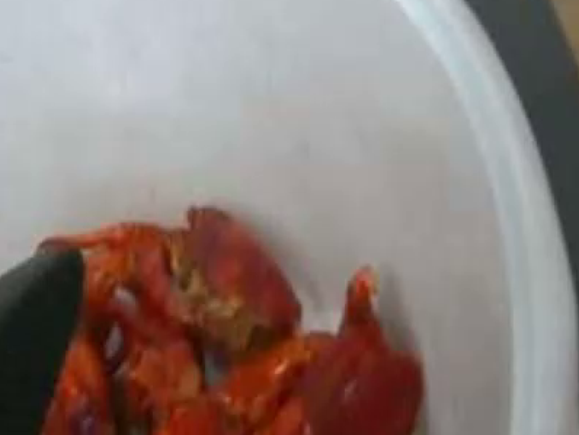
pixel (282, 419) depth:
0.163 m
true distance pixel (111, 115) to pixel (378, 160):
0.093 m
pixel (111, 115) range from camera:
0.220 m
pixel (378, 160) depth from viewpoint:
0.167 m
